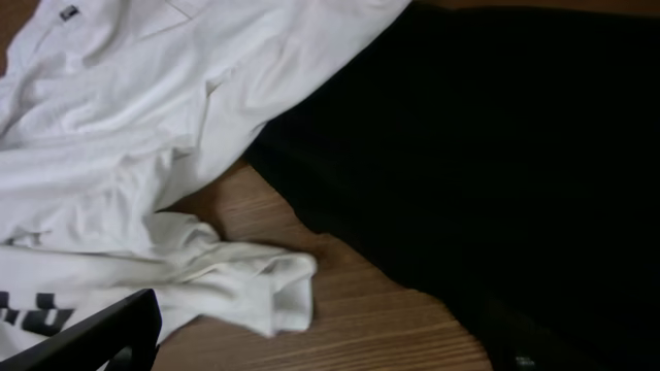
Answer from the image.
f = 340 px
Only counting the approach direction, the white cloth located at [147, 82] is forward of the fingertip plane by 252 millimeters.
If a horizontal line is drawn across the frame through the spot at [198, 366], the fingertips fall above it.
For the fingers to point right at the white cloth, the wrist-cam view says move up.
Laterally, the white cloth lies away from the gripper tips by 171 millimeters to the left.
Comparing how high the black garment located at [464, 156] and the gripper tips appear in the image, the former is higher.
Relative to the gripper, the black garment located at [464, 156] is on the right.
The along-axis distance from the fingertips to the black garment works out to 167 millimeters.
